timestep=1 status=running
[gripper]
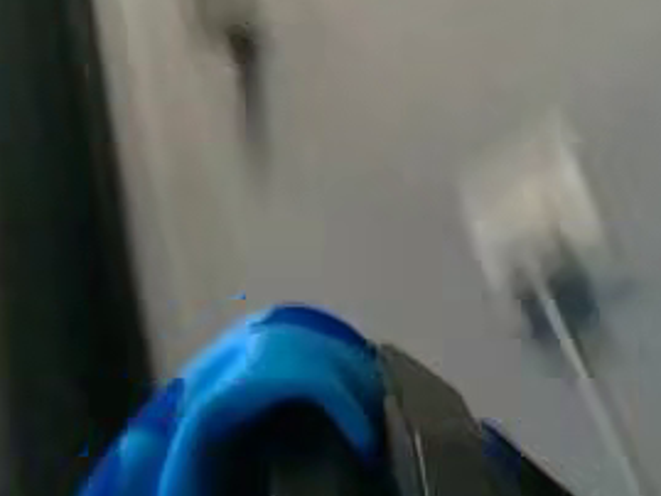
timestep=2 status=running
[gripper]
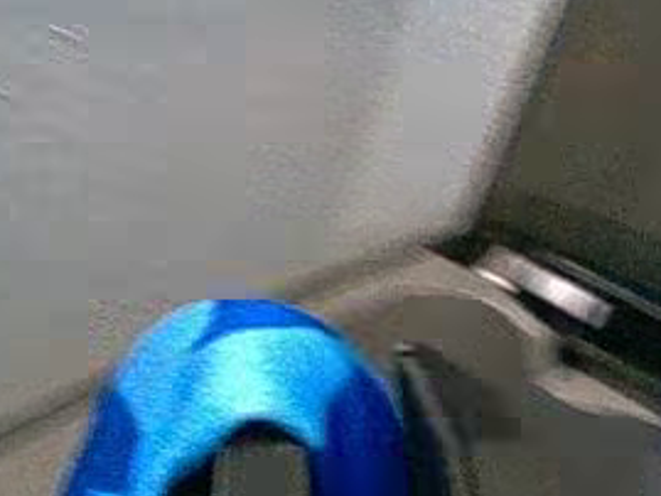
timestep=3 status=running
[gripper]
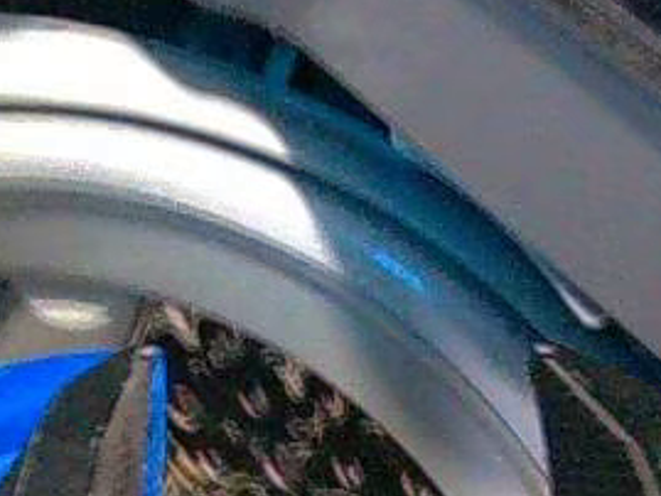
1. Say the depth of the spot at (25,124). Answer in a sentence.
Seen from the camera, the spot at (25,124) lies at a depth of 35.8 cm.
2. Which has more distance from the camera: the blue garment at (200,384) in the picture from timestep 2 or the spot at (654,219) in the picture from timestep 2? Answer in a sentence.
Ranking the spot at (654,219) in the picture from timestep 2 and the blue garment at (200,384) in the picture from timestep 2 by depth, the farther comes out as the spot at (654,219) in the picture from timestep 2.
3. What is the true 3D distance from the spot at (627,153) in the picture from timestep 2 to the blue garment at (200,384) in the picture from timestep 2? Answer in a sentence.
The estimated distance from the blue garment at (200,384) in the picture from timestep 2 to the spot at (627,153) in the picture from timestep 2 is 32.0 cm.
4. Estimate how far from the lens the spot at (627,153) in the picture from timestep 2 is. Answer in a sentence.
The camera sees the spot at (627,153) in the picture from timestep 2 at a depth of 38.3 cm.
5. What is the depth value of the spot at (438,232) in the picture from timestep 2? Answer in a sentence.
The depth of the spot at (438,232) in the picture from timestep 2 is 39.3 cm.
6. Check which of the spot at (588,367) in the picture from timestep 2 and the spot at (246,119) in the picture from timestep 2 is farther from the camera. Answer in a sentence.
Of the spot at (588,367) in the picture from timestep 2 and the spot at (246,119) in the picture from timestep 2, the more remote from the camera is the spot at (246,119) in the picture from timestep 2.
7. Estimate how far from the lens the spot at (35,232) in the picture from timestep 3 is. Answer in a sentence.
The spot at (35,232) in the picture from timestep 3 sits 38.2 cm from the camera.
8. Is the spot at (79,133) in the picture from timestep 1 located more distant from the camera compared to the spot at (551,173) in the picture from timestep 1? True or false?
True
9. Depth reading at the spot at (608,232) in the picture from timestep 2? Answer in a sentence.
The photo places the spot at (608,232) in the picture from timestep 2 at a depth of 39.1 cm.
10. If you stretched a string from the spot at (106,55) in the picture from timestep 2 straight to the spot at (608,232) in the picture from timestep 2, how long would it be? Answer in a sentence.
In the real scene, the spot at (106,55) in the picture from timestep 2 and the spot at (608,232) in the picture from timestep 2 are separated by 22.4 cm, point to point.
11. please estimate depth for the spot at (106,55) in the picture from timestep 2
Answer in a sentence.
From the lens, the spot at (106,55) in the picture from timestep 2 is about 43.5 cm away.
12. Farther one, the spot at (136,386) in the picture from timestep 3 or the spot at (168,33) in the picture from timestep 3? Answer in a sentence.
From the camera's viewpoint, the farther of the spot at (136,386) in the picture from timestep 3 and the spot at (168,33) in the picture from timestep 3 is the spot at (168,33) in the picture from timestep 3.
